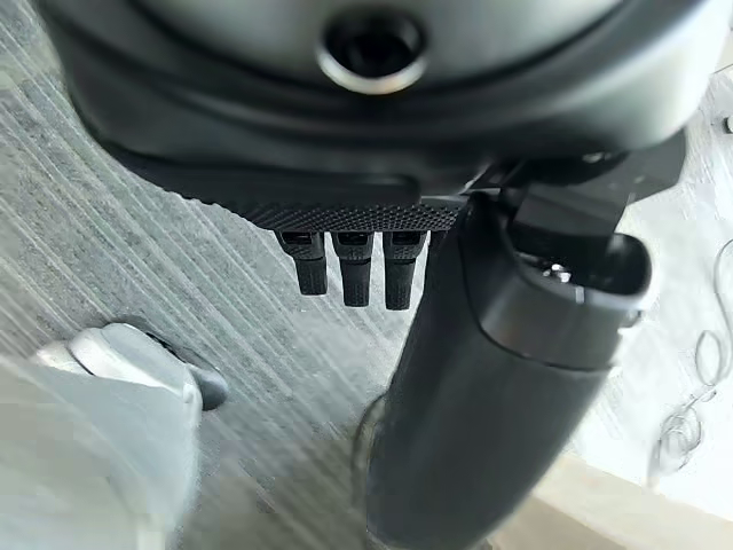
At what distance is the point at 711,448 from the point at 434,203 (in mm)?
1640

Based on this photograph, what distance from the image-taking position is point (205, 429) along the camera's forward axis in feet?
1.898

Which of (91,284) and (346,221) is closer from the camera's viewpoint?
(346,221)

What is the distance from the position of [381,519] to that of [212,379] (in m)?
0.540

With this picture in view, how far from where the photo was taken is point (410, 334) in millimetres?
88

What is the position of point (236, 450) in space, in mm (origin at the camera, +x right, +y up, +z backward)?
(-251, -280, -595)

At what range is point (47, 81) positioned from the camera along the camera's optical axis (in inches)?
18.99

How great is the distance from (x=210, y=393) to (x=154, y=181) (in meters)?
0.578

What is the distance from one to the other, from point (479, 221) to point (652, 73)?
0.108 feet

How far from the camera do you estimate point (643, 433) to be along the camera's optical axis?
3.323 ft

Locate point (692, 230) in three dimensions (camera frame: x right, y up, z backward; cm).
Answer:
(94.2, 17.3, -104.7)

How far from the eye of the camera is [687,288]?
3.468 ft

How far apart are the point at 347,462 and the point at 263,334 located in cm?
29.7

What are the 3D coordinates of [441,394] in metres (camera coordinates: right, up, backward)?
(0.013, -0.025, -0.079)

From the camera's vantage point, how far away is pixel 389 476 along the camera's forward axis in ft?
0.314

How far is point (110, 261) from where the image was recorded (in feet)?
1.714

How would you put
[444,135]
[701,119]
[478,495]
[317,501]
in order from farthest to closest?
1. [701,119]
2. [317,501]
3. [478,495]
4. [444,135]

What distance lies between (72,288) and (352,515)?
2.021ft

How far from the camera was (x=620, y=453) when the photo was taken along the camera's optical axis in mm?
979

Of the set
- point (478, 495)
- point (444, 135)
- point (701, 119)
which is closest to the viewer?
point (444, 135)

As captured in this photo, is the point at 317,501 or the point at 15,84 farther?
the point at 317,501

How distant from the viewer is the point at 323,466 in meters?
0.650

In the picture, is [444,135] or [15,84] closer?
[444,135]
